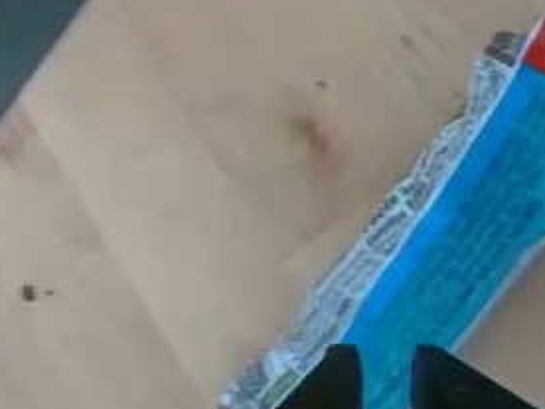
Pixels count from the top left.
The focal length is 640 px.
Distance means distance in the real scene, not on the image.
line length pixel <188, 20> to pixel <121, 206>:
5.5 centimetres.
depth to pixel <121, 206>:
18.6 centimetres.
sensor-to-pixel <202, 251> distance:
17.5 centimetres.
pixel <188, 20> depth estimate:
16.8 centimetres.
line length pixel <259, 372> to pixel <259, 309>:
1.6 centimetres.
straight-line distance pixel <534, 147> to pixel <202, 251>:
9.1 centimetres.
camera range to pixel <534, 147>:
11.9 centimetres.
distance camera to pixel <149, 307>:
18.6 centimetres.
